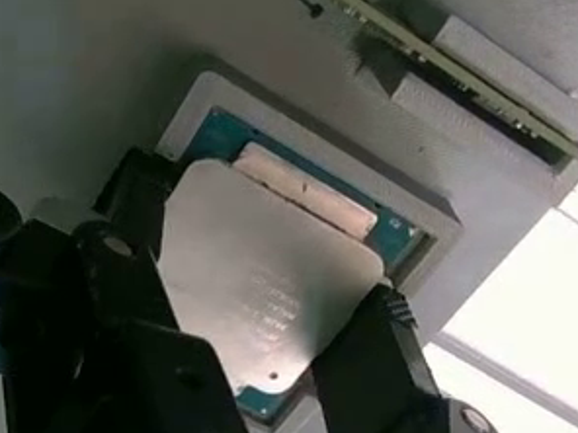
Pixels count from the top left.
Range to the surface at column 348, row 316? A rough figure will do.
0.15 metres

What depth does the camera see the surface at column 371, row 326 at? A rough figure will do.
0.15 metres

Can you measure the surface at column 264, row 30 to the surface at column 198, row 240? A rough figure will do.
0.04 metres

